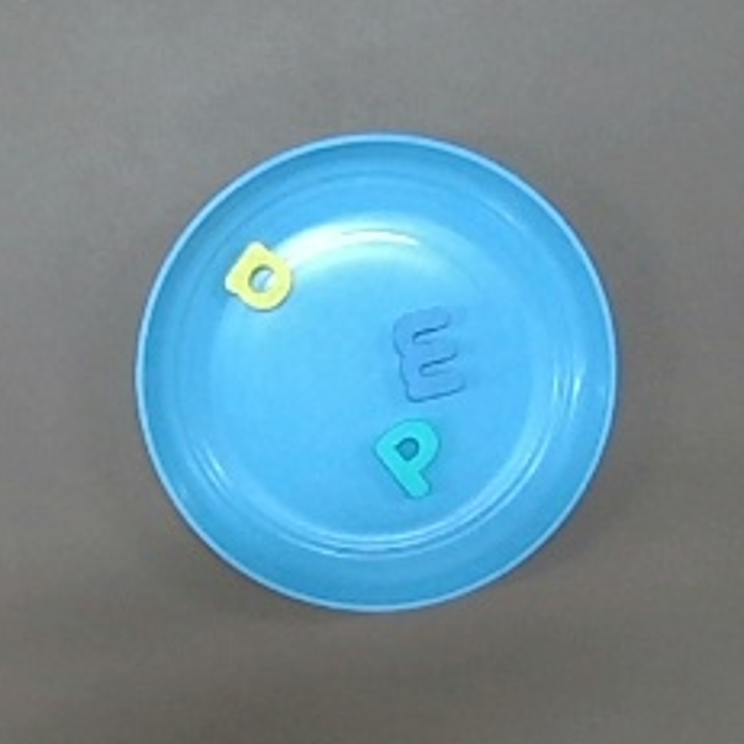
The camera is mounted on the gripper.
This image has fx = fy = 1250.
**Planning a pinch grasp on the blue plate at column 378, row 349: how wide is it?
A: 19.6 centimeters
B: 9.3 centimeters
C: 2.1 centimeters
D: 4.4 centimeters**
A

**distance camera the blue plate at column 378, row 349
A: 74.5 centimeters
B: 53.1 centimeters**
B

